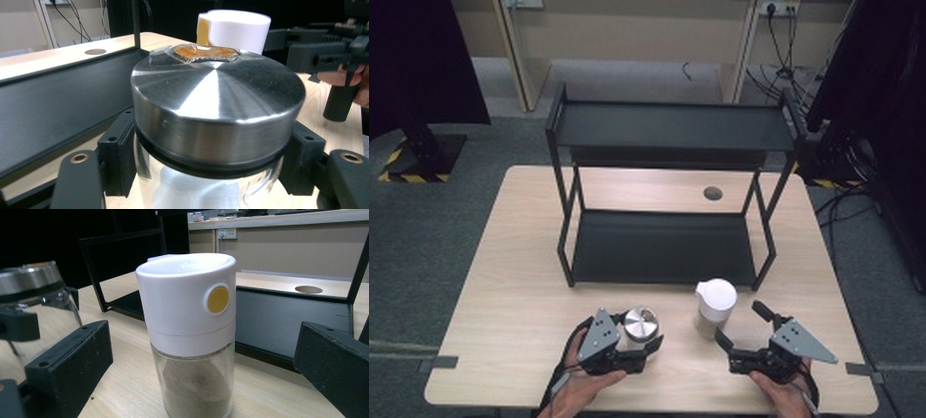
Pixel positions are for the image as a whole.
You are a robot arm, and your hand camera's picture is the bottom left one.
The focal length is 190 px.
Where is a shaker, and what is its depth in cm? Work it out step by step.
Pixel: (196, 383)
Edge pixels: (150, 335), (234, 335)
Size in pixels = 234 - 150 = 84 px
True size ≈ 5.4 cm
Distance from the camera = focal length * true size / size in pixels = 190 * 5.4 / 84 = 12.2 cm
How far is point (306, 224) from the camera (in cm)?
124.2
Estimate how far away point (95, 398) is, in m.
0.190
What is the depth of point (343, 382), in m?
0.067
